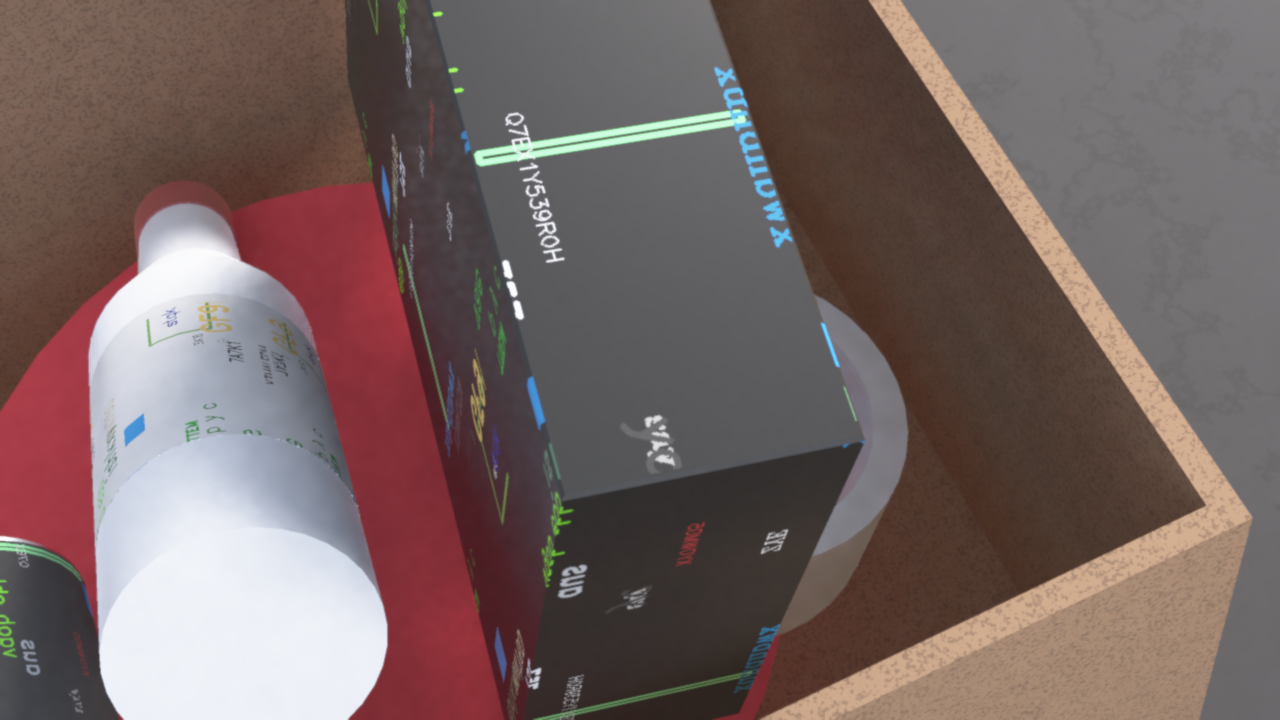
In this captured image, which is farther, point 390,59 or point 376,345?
point 376,345

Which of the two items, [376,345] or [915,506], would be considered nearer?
[376,345]

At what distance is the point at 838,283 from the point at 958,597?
0.416 ft

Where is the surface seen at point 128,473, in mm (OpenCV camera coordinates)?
(-114, 25, 444)

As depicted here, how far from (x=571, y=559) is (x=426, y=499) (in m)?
0.24

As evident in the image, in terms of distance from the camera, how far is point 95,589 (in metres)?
0.60

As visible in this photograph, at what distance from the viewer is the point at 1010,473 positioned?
593 mm

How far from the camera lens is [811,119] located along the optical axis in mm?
641

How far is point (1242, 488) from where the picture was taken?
0.67 metres

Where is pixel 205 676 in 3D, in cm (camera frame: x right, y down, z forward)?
(-9.2, 6.7, 42.3)

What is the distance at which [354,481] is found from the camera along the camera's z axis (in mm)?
615

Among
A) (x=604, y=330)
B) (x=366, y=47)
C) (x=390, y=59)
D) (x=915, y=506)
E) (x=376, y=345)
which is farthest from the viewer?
(x=915, y=506)

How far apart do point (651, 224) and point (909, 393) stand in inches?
12.54

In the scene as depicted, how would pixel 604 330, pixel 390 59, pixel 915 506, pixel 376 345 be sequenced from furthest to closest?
pixel 915 506
pixel 376 345
pixel 390 59
pixel 604 330

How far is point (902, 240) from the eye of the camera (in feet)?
1.95

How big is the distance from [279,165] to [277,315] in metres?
0.16

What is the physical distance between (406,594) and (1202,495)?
259 millimetres

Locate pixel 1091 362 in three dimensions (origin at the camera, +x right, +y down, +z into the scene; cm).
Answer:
(10.5, 0.1, 46.5)

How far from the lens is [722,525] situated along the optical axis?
38.3 cm

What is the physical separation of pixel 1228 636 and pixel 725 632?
0.871 feet

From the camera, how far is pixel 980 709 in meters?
0.46

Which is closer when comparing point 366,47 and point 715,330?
point 715,330

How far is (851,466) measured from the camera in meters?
0.37
